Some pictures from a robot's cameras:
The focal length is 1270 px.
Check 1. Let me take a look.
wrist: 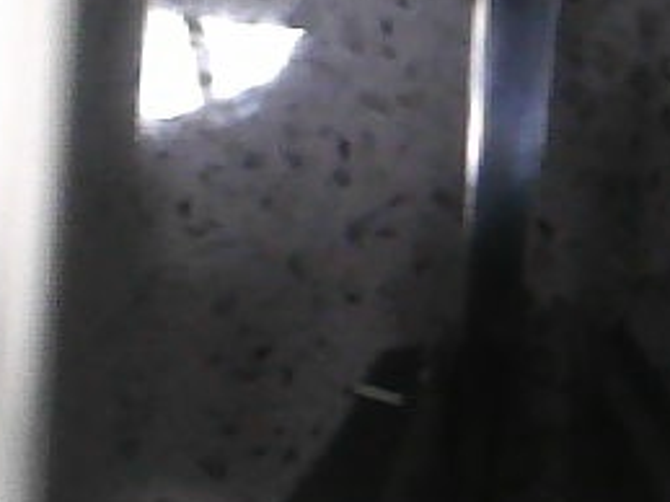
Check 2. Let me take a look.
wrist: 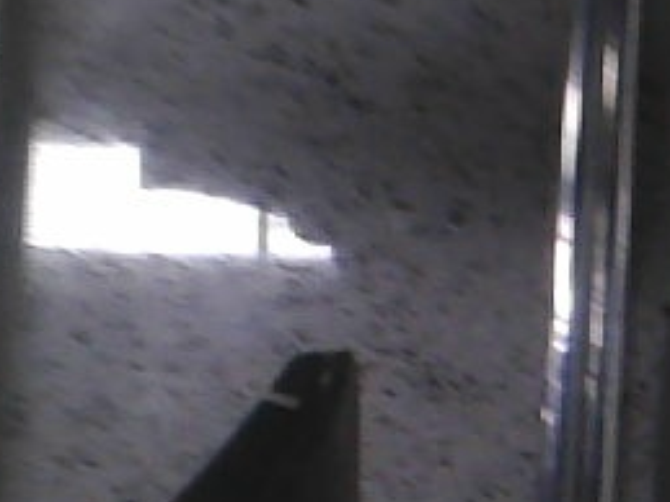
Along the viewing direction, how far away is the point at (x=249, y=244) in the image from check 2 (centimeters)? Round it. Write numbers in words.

Twenty-one centimetres

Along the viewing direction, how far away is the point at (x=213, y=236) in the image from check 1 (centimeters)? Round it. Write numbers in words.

Twelve centimetres

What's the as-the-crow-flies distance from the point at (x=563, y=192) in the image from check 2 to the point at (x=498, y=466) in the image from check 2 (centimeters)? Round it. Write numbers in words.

Five centimetres

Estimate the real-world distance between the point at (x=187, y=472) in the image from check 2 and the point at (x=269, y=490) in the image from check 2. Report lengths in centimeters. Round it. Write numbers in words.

Thirteen centimetres

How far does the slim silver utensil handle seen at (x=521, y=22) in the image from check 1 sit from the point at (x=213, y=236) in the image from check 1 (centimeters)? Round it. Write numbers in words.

Four centimetres

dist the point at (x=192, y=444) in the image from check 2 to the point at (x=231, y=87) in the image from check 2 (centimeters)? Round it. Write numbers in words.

Six centimetres

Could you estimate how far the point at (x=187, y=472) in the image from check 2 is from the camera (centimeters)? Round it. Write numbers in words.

Twenty-two centimetres

